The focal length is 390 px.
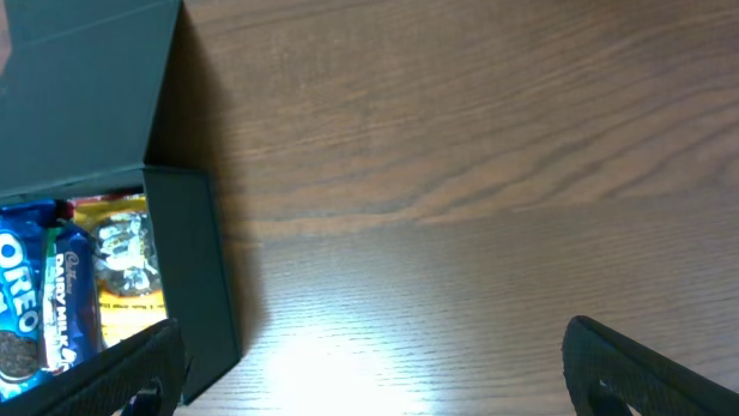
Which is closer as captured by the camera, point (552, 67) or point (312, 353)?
point (552, 67)

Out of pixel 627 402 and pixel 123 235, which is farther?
pixel 123 235

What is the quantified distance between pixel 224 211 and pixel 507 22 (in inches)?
11.40

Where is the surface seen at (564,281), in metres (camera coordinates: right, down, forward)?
(0.153, 0.057, 0.304)

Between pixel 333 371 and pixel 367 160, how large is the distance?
0.616ft

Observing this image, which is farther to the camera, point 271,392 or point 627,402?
point 271,392

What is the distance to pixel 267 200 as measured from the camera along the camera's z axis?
13.74 inches

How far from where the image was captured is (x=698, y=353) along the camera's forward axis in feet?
0.945

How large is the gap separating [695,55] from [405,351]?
0.315 meters

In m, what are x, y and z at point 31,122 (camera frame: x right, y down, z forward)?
(-0.292, -0.074, 0.332)

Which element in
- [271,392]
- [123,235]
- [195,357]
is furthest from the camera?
[271,392]

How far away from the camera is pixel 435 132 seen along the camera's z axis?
1.045 feet

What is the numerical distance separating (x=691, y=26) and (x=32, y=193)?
51.4 centimetres

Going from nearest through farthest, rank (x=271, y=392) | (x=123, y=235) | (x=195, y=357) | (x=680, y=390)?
1. (x=680, y=390)
2. (x=195, y=357)
3. (x=123, y=235)
4. (x=271, y=392)

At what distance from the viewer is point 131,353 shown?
0.249 feet

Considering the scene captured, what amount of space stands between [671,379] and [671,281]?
288 millimetres

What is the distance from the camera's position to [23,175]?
1.002ft

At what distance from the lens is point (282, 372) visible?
0.354 metres

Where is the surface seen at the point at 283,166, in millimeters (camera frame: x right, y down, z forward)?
(-76, -37, 345)

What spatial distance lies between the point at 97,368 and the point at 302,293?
28.1cm

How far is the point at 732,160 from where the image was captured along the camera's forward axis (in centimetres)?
27.8

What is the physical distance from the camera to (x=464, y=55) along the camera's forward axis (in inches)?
12.27

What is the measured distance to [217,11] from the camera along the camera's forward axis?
0.351m
